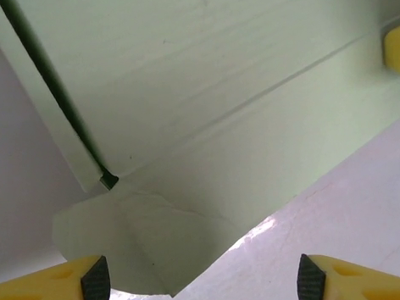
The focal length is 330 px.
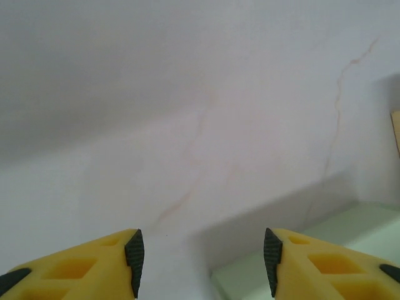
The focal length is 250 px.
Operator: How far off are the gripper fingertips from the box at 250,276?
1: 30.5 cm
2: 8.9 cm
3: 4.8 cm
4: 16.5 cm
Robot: 2
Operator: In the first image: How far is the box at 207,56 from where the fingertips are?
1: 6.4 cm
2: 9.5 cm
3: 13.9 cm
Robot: 1
